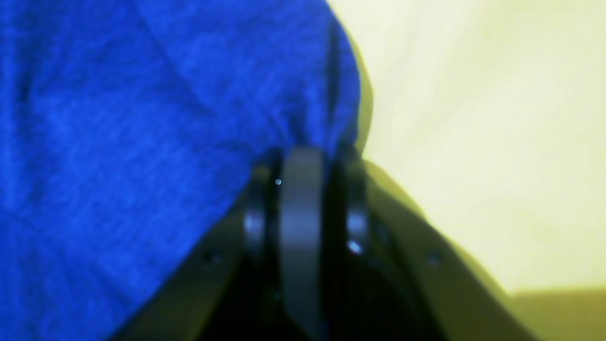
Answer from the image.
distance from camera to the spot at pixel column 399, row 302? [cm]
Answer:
Estimated at 8.2 centimetres.
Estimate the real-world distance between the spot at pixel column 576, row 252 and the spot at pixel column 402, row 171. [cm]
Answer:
Close to 4.5 centimetres.
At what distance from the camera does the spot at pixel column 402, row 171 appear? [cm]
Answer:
Approximately 12.8 centimetres.
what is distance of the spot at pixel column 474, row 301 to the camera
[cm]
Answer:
Roughly 7.4 centimetres.
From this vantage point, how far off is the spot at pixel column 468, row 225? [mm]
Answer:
Looks like 119 millimetres.
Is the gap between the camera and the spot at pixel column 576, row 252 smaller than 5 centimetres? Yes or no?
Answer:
no
